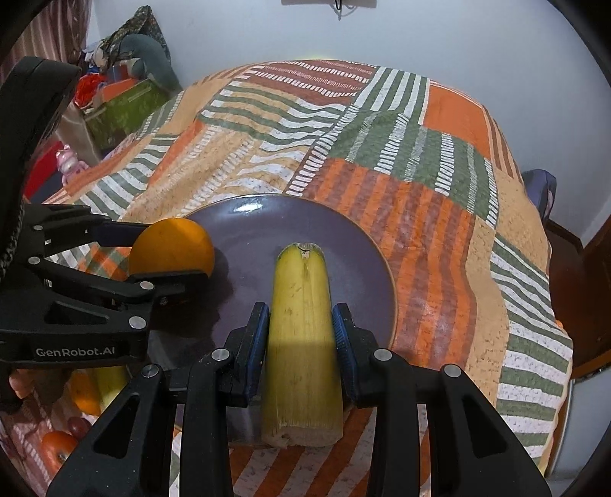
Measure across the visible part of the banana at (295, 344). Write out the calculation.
True span: about 3.0 cm
Edge pixels: (266, 345), (336, 344)
Apparent span = sqrt((336 - 266)^2 + (345 - 344)^2) = 70 px
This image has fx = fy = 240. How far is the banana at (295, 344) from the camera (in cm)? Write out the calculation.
Depth = focal length * true span / apparent span = 240 * 3.0 / 70 = 10.3 cm
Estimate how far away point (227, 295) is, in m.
0.155
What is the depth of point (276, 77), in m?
0.306
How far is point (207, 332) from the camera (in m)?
0.140
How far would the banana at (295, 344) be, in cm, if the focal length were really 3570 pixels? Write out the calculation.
Depth = focal length * true span / apparent span = 3570 * 3.0 / 70 = 153.0 cm
